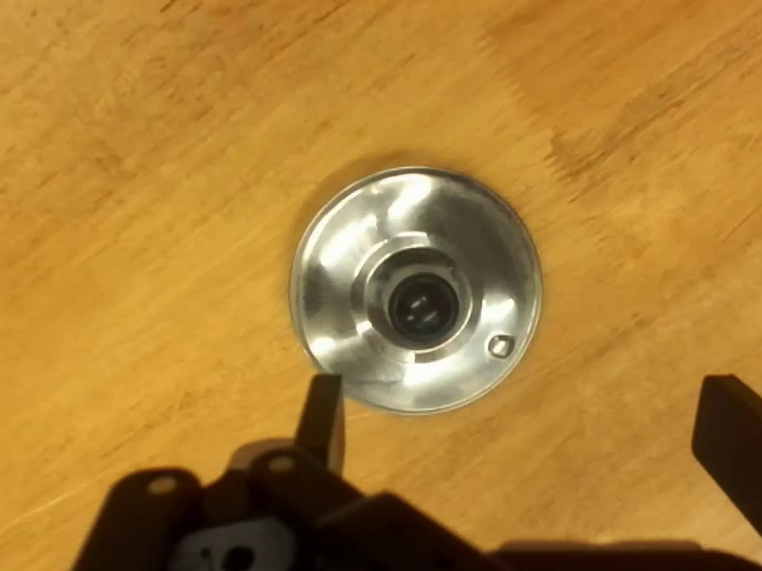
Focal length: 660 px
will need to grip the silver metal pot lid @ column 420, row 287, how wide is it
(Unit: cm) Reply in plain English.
Width-wise, the silver metal pot lid @ column 420, row 287 comes in at 9.3 centimetres.
